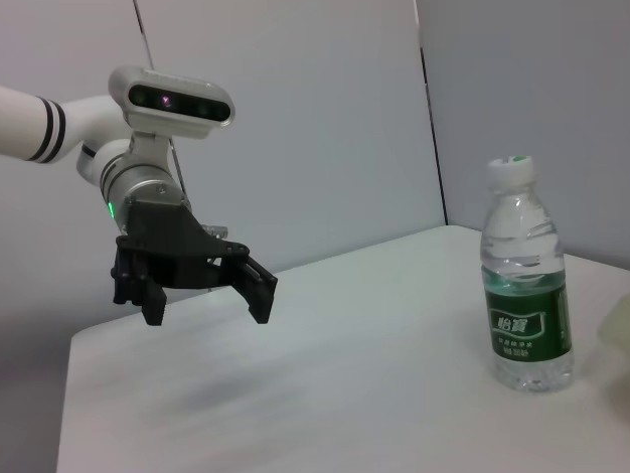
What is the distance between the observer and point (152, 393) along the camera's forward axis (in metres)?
0.60

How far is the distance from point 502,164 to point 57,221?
59.5cm

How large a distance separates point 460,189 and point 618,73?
1.120 feet

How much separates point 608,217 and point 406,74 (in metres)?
0.38

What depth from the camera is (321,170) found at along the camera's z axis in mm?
909

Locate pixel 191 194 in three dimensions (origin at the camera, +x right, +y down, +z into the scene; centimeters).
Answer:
(-17.3, -5.9, 85.6)

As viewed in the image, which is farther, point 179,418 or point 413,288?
point 413,288

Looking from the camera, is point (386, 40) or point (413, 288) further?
point (386, 40)

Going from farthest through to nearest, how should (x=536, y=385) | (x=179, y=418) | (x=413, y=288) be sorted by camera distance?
1. (x=413, y=288)
2. (x=179, y=418)
3. (x=536, y=385)

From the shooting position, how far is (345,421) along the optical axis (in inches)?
19.03

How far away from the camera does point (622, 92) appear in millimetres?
623

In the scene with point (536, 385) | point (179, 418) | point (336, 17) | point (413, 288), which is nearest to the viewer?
point (536, 385)

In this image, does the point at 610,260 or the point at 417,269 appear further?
the point at 417,269

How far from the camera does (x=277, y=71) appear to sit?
861 millimetres

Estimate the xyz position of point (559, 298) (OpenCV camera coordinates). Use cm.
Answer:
(17.8, 4.5, 44.4)

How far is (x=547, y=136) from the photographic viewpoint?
29.01 inches

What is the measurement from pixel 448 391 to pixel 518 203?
0.542 feet

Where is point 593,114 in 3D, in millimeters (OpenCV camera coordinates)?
(302, -133, 664)

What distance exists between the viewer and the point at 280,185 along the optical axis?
89.3 cm

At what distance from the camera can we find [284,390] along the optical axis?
21.72 inches

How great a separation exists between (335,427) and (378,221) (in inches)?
20.30

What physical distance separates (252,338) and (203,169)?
0.28 m

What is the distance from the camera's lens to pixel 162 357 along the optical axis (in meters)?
0.68
